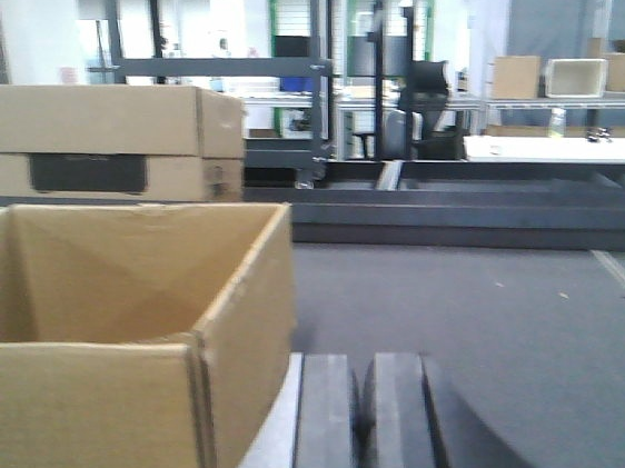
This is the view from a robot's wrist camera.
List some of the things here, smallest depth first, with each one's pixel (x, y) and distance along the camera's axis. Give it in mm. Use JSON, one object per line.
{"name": "small cardboard box", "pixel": [102, 119], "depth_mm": 1087}
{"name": "stacked cardboard box", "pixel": [154, 142], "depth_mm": 1093}
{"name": "small cardboard box", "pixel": [134, 178], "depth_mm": 1125}

